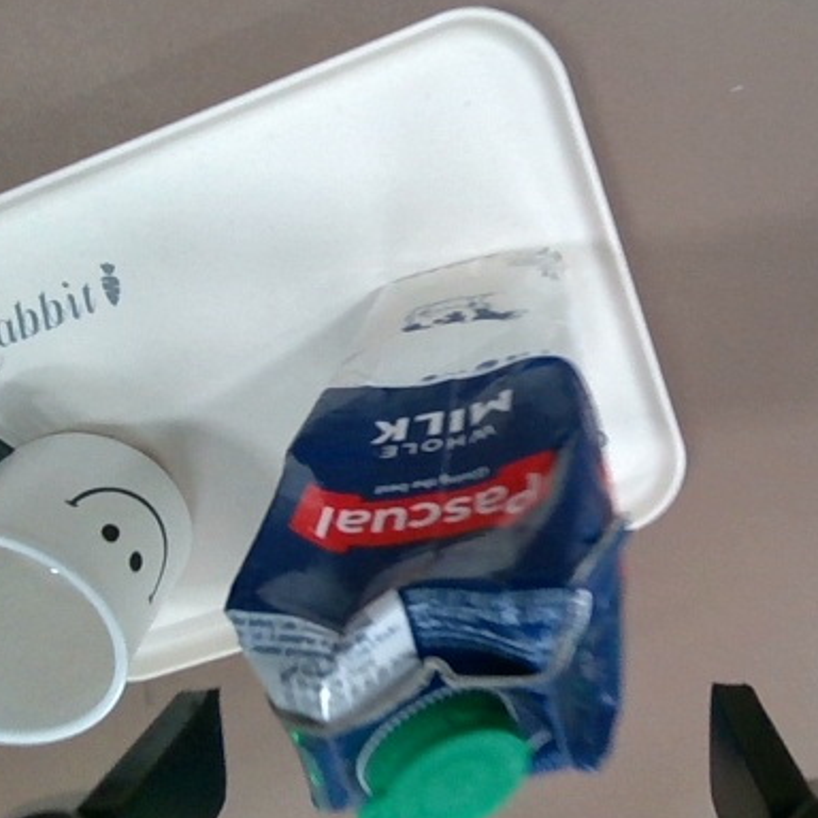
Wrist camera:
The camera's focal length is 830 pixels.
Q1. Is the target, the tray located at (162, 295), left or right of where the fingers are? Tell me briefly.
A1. Going by the photo, left.

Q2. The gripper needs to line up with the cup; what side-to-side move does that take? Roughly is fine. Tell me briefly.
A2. About 7 inches left.

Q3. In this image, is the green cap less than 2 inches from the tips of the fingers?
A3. Yes.

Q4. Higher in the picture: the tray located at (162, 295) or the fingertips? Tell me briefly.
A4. In the picture, the tray located at (162, 295) appears higher than the fingertips.

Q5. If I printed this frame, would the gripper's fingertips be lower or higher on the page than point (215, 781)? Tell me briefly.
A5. In the frame, the gripper's fingertips appear higher than point (215, 781).

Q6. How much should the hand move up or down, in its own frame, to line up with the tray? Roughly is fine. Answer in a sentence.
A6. Shift 3 inches up to line up.

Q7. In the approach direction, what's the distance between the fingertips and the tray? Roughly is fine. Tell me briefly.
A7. 7 inches ahead.

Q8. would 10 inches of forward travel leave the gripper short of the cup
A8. No.

